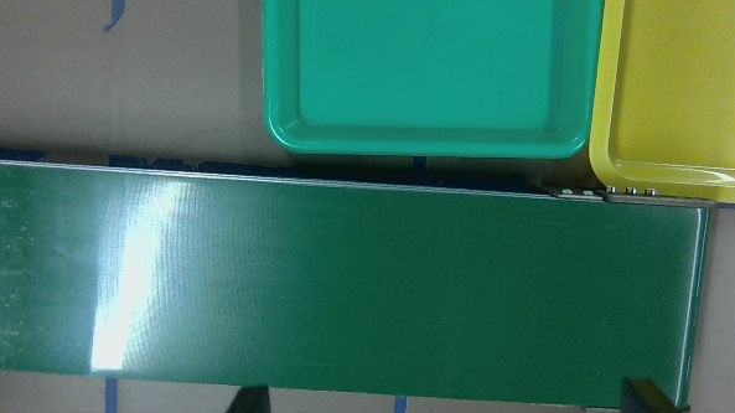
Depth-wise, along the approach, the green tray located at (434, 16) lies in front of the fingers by 0.310 meters.
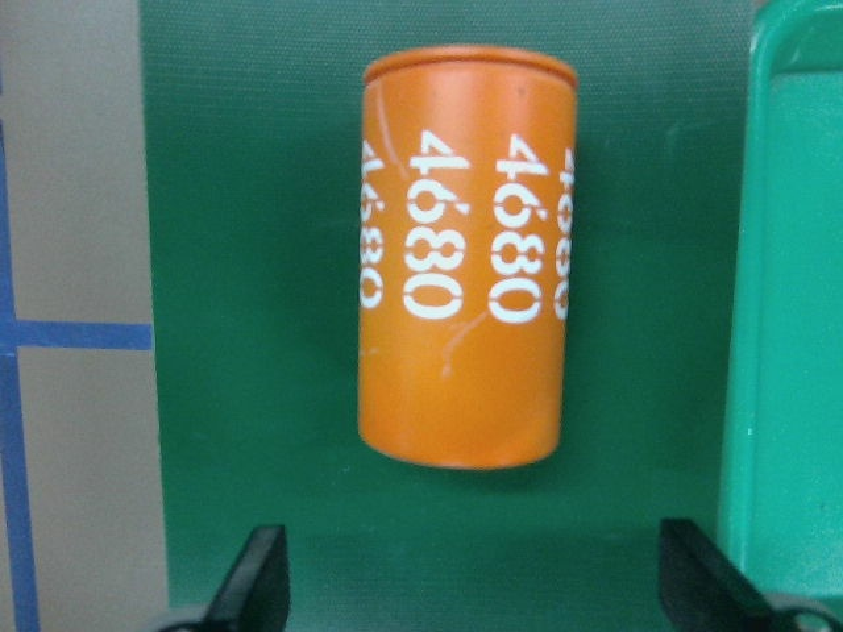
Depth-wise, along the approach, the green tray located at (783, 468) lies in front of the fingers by 0.071 meters.
